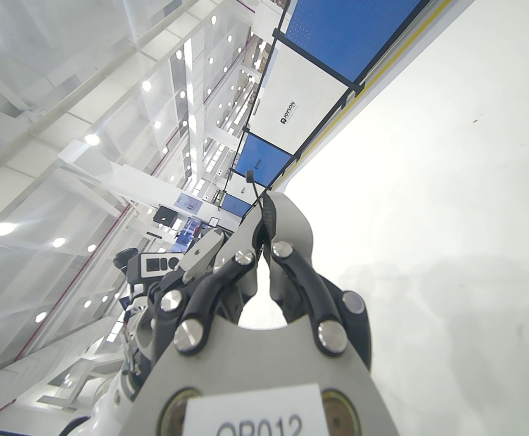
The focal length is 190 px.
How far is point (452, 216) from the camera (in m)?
0.163
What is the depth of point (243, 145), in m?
3.316
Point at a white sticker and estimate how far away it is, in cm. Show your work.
Location: (292, 411)
Opposite edges: (186, 409), (323, 409)
Apparent size = 323 - 186 = 137 px
Actual size ~ 3.4 cm
Depth = focal length * actual size / apparent size = 190 * 3.4 / 137 = 4.7 cm
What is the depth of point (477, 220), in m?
0.146
